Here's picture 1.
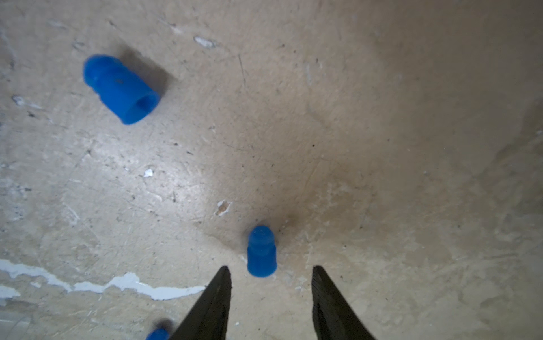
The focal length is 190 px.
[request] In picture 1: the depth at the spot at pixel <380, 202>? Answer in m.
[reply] 0.110 meters.
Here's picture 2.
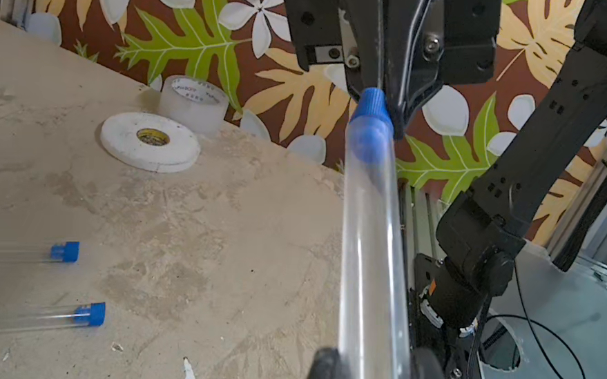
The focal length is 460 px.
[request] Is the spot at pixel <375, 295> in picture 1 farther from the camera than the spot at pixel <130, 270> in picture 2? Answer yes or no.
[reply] No.
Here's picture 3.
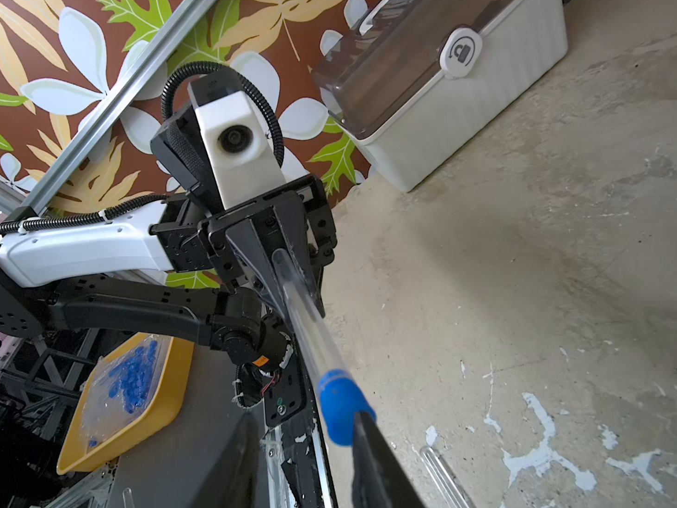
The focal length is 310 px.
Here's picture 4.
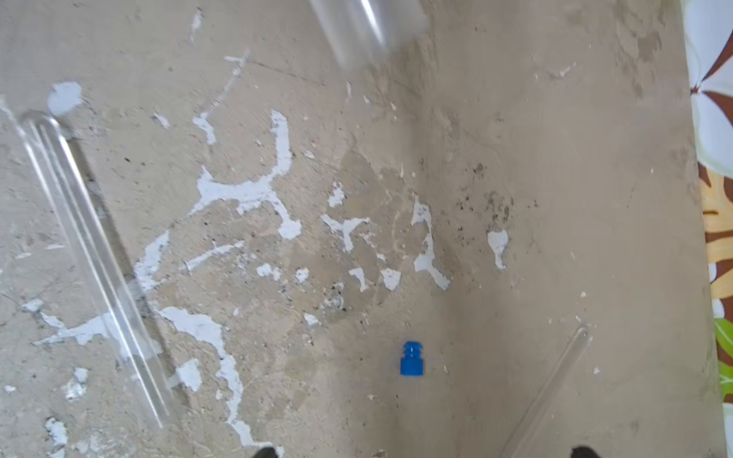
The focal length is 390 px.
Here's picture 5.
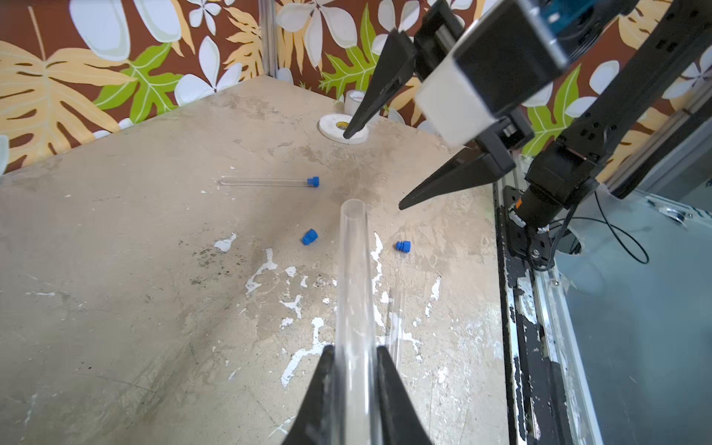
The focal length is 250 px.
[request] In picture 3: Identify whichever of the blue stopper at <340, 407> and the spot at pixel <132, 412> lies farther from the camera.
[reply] The spot at pixel <132, 412>.
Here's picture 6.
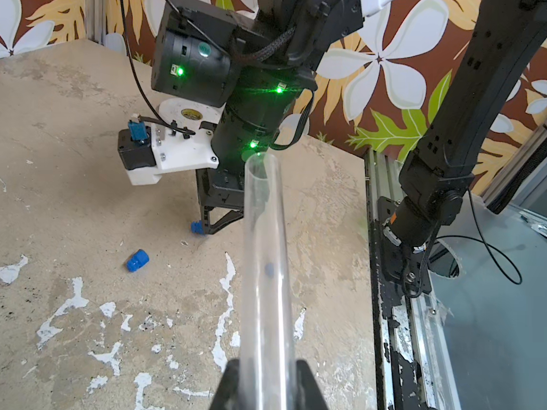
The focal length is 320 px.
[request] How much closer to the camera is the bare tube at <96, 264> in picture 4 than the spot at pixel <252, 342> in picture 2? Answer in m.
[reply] 0.249 meters.
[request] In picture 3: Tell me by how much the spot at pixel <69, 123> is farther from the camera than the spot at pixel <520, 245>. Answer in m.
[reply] 0.096 meters.
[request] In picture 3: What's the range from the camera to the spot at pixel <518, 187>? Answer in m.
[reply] 0.437 meters.
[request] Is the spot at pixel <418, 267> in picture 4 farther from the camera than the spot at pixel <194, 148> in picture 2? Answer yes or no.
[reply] No.
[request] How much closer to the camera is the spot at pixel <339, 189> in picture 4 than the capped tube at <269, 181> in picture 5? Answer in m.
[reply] 0.169 meters.
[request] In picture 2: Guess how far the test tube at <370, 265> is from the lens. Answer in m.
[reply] 0.108 meters.
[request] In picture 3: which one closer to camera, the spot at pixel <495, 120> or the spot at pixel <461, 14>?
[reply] The spot at pixel <461, 14>.
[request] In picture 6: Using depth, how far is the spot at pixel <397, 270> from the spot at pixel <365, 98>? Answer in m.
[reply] 0.397 meters.
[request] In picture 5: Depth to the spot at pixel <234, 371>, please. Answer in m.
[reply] 0.242 meters.
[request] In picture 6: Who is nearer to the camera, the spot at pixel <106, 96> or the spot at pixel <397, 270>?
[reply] The spot at pixel <397, 270>.
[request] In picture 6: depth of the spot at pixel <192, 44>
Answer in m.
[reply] 0.235 meters.
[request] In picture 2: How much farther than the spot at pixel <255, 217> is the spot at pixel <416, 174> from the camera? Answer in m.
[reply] 0.214 meters.
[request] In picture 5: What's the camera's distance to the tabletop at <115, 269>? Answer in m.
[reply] 0.287 meters.
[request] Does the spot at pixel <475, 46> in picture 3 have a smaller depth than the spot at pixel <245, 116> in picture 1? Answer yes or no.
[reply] No.
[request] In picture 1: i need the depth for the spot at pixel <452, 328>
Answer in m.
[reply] 0.159 meters.
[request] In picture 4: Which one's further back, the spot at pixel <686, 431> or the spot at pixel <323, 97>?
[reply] The spot at pixel <686, 431>.
